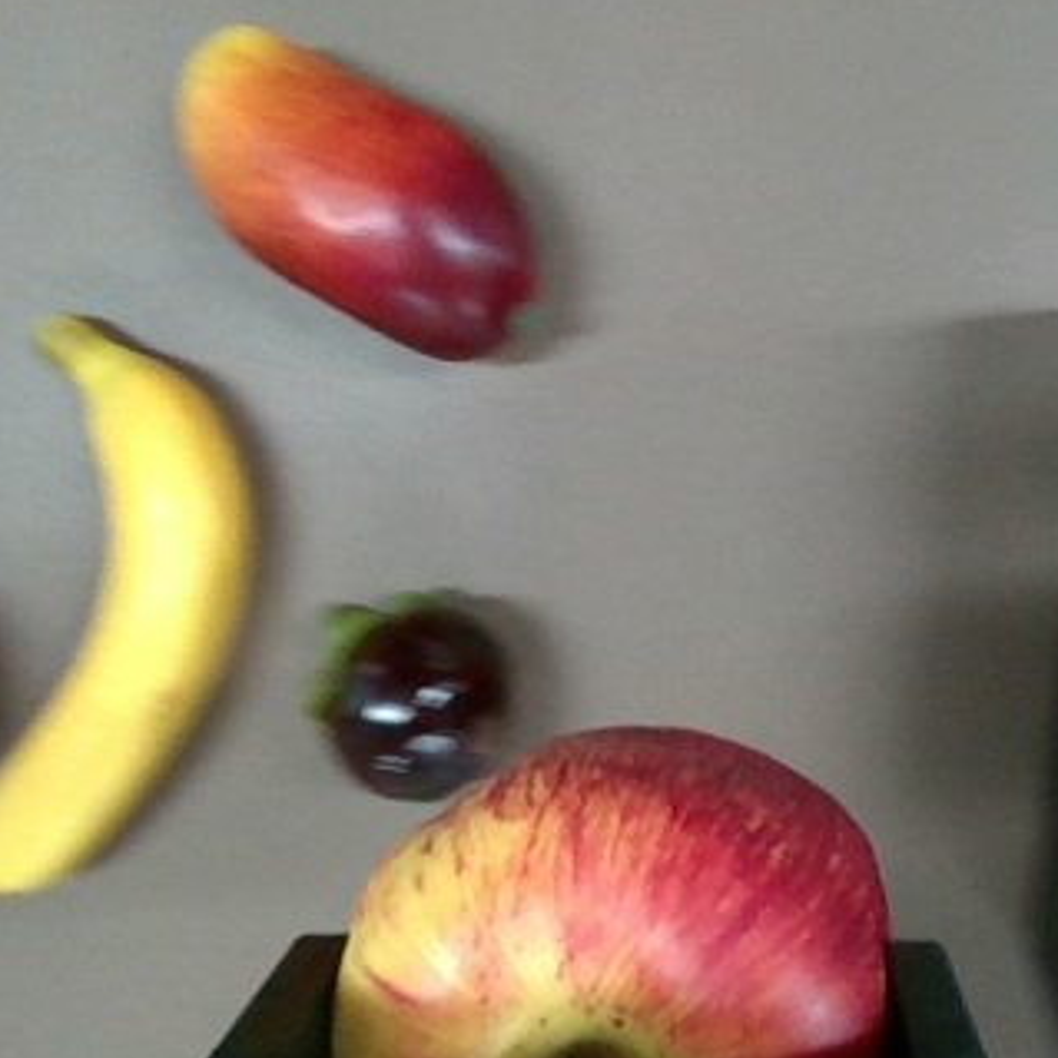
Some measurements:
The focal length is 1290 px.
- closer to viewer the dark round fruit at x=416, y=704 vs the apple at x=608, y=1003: apple
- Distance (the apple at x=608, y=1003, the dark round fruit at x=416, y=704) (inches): 10
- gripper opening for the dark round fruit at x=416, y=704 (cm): 5
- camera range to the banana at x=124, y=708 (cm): 40
